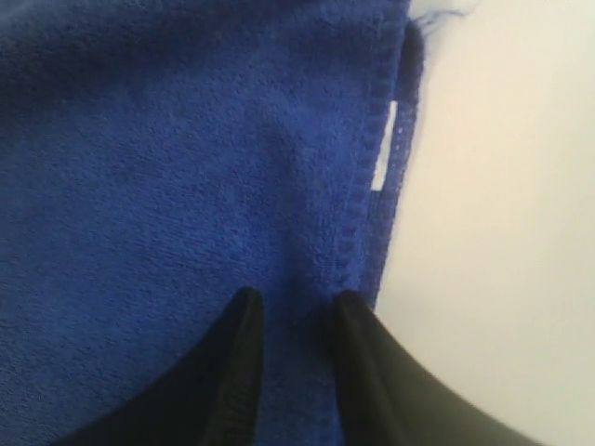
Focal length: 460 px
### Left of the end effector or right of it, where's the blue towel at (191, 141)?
Left, as far as I can tell.

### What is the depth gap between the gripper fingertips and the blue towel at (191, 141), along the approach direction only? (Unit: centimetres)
Around 3.4cm to go.

